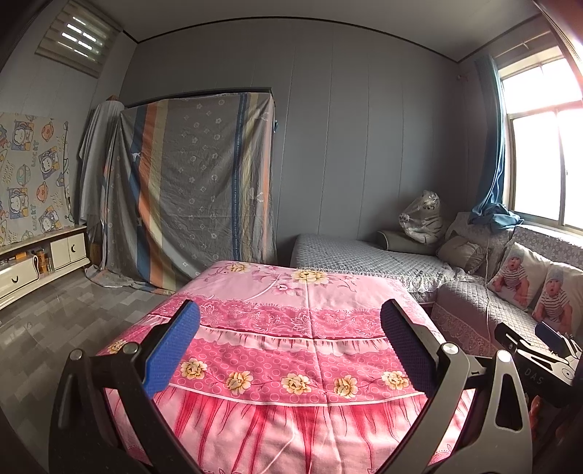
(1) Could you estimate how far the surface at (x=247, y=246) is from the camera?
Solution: 163 cm.
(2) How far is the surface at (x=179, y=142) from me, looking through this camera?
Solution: 149 cm.
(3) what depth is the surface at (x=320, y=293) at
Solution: 66 cm.
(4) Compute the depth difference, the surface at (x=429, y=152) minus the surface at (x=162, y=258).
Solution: 32 cm.
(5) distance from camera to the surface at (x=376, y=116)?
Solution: 191 cm.
